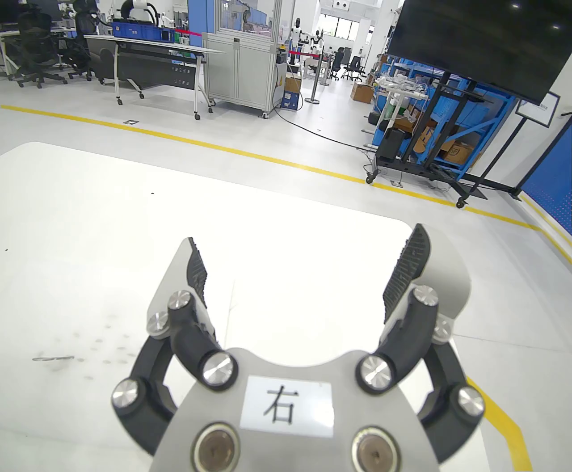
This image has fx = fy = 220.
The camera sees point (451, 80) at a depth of six feet.
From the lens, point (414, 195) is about seven feet away.
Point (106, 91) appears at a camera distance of nine feet.
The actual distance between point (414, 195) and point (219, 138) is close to seven feet.
